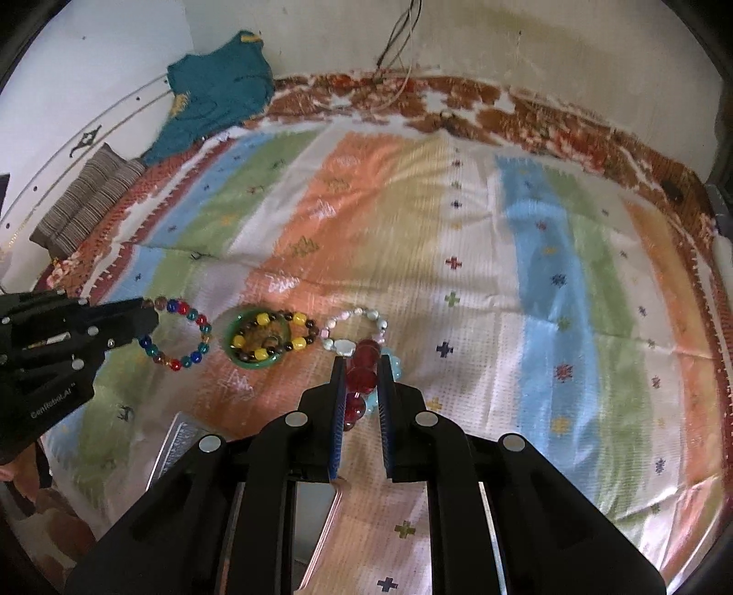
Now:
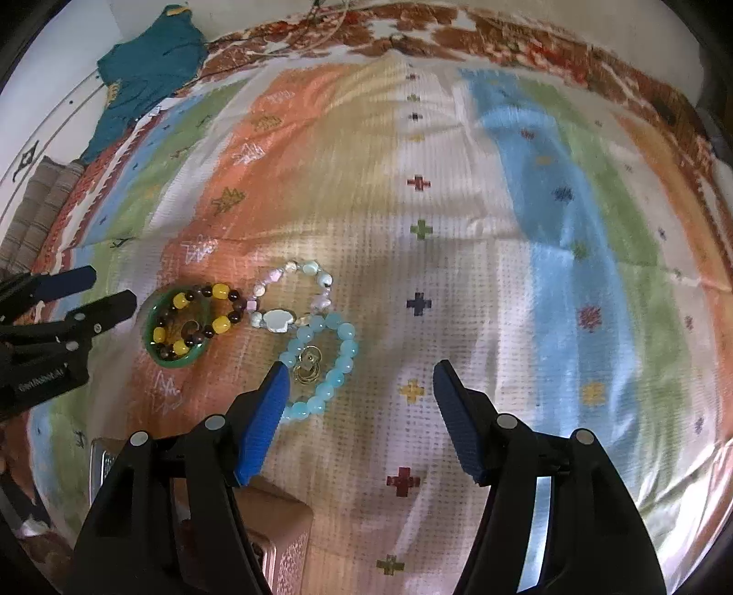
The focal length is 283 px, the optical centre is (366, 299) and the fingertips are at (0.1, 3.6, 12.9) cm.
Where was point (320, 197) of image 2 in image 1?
[383, 264]
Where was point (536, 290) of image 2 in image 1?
[525, 349]
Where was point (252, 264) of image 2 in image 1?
[327, 304]
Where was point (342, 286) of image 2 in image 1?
[393, 331]
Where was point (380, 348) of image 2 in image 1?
[415, 375]
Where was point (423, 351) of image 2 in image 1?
[444, 380]
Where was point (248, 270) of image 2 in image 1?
[323, 307]
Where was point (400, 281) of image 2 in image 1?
[434, 333]
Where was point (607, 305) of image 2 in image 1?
[578, 364]
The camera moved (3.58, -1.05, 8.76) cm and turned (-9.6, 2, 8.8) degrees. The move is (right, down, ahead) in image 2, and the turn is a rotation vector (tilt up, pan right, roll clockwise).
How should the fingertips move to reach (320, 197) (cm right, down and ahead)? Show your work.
In image 1: (383, 264)
Lens distortion: small
Corrected for the turn = (383, 264) rotated by (9.6, -2, -8.8) degrees = (364, 213)
Disparity in x = 364 - 320 = 44 px
Pixels from centre = 364 - 366 = -2 px
Depth = (focal length × move right - pixels from centre × move ahead) / disparity = (283 × 3.58 - (-2) × 8.76) / 44 = (1013.14 - (-17.52)) / 44 = 1030.66 / 44 = 23.4 cm
Right of the camera ≈ -4.0 cm
Down from the camera ≈ -9.0 cm
Offset = (right, down, depth) - fingertips = (-4.0, -9.0, 23.4) - (0.1, 3.6, 12.9) = (-4.1, -12.6, 10.5) cm
Between the fingers? no
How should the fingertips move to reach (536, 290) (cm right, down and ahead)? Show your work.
In image 1: (525, 349)
Lens distortion: too large to triangulate
Depth by eye ≈ 17.9 cm
Right of the camera ≈ 12.4 cm
Down from the camera ≈ -0.7 cm
Offset = (right, down, depth) - fingertips = (12.4, -0.7, 17.9) - (0.1, 3.6, 12.9) = (12.3, -4.3, 5.0) cm
Between the fingers? no
